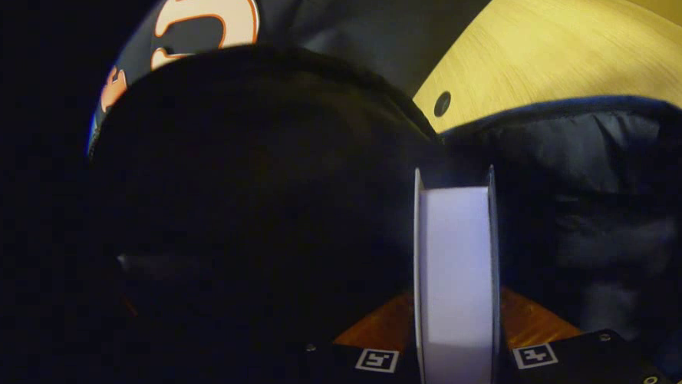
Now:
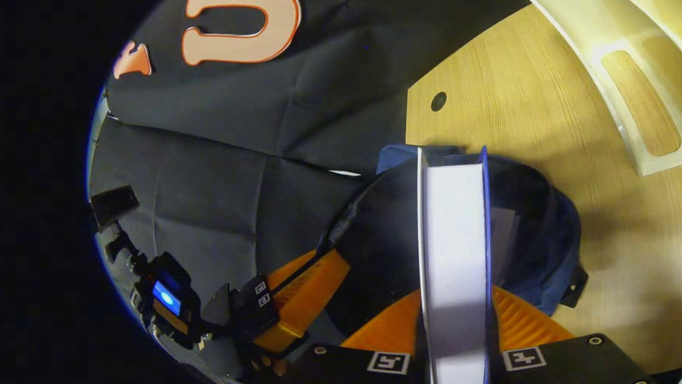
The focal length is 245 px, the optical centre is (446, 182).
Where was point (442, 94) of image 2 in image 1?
[445, 94]
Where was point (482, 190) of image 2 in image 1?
moved
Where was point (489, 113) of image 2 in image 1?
[518, 88]
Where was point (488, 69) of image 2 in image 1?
[497, 44]
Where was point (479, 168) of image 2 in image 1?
moved
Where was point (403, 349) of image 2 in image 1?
on the gripper
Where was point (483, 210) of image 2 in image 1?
moved
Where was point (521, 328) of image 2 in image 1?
on the gripper
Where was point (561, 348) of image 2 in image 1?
on the gripper
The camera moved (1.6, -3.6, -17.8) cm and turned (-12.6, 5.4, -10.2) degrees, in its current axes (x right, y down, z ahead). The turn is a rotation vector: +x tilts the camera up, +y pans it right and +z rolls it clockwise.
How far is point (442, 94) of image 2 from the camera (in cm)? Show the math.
Same point in image 1: (445, 94)
Lens distortion: too large to triangulate
Depth ≈ 56.6 cm
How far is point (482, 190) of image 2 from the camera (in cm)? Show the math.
Same point in image 1: it moved, so can't triangulate
Depth ≈ 11.7 cm
